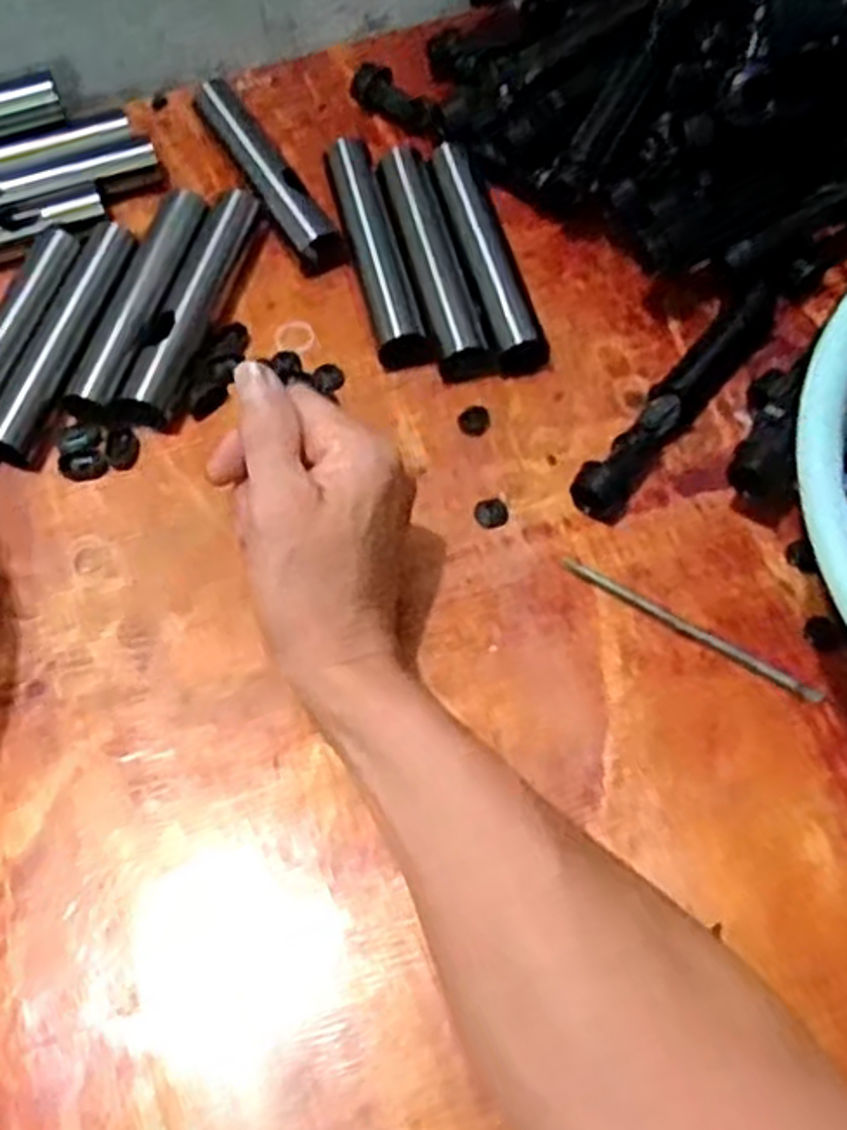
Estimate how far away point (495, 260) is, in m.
0.532
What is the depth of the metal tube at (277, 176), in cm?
57.5
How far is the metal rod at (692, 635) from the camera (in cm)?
44.8
